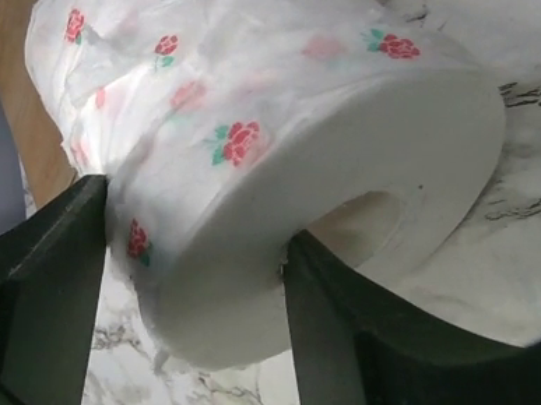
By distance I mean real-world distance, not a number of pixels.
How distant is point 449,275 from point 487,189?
0.112ft

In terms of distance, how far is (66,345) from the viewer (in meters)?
0.086

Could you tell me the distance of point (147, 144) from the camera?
12.3 cm

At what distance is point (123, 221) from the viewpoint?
0.414 feet

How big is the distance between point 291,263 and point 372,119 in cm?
3.6

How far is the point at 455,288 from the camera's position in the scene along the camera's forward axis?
19.9 cm

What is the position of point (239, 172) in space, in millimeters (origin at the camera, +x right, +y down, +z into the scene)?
(-6, -6, 108)

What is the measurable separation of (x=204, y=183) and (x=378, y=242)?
0.074 m

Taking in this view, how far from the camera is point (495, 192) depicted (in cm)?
18.4

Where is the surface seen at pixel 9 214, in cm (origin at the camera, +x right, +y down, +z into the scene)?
(-26.4, 1.2, 53.1)

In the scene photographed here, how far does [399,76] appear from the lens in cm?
11.1

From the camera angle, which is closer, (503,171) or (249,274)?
(249,274)

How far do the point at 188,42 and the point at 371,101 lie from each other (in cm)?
4.6

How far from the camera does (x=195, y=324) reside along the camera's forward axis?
13.5 centimetres

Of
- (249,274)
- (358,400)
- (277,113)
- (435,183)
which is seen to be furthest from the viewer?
(435,183)

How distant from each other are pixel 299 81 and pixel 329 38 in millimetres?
13

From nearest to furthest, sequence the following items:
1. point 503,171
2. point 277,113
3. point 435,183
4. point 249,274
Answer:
point 277,113
point 249,274
point 435,183
point 503,171

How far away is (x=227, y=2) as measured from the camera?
0.418ft

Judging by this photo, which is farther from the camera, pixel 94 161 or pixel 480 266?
pixel 480 266

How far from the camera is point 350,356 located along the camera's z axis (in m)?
0.076

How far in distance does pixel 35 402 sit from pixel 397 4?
7.02 inches

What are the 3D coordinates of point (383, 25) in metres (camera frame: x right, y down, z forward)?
(0.025, -0.040, 0.123)

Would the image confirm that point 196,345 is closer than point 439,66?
No
